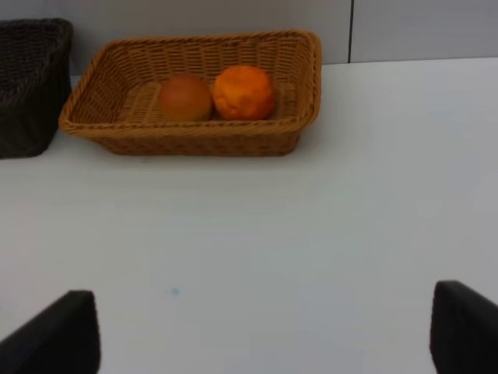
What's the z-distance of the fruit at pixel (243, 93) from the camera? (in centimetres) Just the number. 53.7
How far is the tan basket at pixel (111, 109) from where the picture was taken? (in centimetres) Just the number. 62.1
